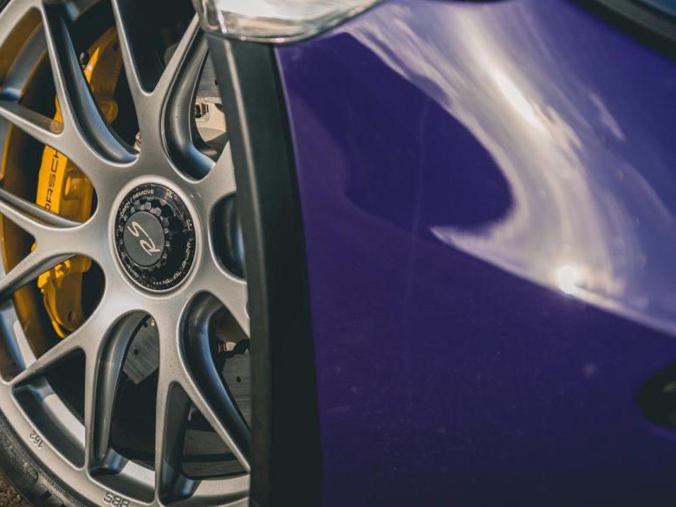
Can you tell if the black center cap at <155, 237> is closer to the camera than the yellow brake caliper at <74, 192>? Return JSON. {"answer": true}
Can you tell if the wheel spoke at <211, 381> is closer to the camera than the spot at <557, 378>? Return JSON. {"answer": false}
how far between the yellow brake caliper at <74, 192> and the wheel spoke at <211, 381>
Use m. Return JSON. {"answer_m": 0.302}
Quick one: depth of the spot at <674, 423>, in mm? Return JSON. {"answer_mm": 1243}
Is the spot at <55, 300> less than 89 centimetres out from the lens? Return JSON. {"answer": false}
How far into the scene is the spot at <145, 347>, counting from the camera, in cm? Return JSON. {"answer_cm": 166.2}
